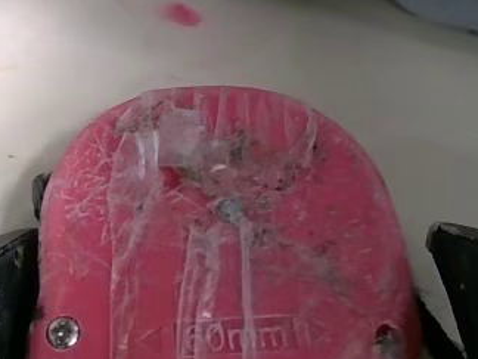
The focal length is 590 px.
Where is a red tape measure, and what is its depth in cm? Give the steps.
Position in the image: (220, 262)
Edges: (40, 271), (405, 243)
Size in the image = √((405 − 40)² + (271 − 243)²) = 366 px
Physical size ≈ 5.5 cm
Depth = focal length × physical size / size in the image = 590 × 5.5 / 366 = 8.9 cm
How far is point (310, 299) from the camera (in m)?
0.085
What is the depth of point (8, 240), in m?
0.090
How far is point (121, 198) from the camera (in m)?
0.092
